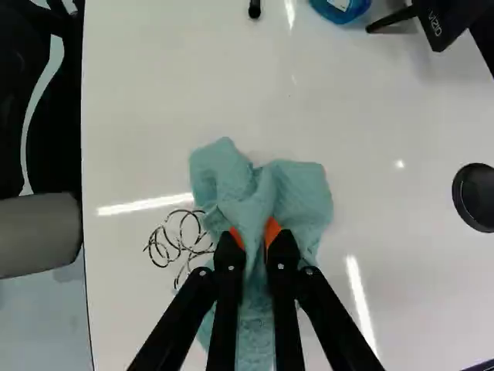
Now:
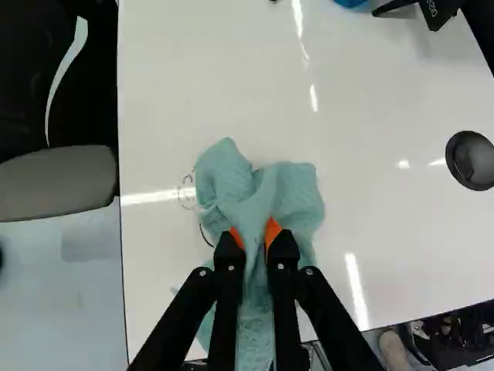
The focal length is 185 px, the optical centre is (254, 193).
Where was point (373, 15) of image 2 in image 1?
[368, 31]
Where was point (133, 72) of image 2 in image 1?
[100, 106]
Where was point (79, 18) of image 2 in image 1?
[53, 36]
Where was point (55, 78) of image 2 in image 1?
[31, 102]
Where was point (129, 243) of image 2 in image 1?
[98, 307]
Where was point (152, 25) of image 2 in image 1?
[120, 51]
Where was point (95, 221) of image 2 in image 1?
hidden
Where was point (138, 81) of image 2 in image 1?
[105, 117]
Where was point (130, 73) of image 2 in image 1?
[96, 107]
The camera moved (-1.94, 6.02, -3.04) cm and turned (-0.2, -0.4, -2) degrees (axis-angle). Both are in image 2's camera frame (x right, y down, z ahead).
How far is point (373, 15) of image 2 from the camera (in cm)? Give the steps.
Match in image 1: (368, 31)
Lens distortion: too large to triangulate
Estimated depth ≈ 29.6 cm
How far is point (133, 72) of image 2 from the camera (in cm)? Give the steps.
Match in image 1: (100, 106)
Lens distortion: small
Without the rotation = (100, 106) rotated by (0.2, 0.4, 2) degrees = (105, 100)
Disparity in x = 105 - 133 = -28 px
Pixels from centre = 105 - 254 = -149 px
Depth = (focal length × move right - pixels from centre × move ahead) / disparity = (185 × (-1.94) - (-149) × (-3.04)) / (-28) = (-358.9 - 452.96) / (-28) = -811.86 / (-28) = 29.0 cm
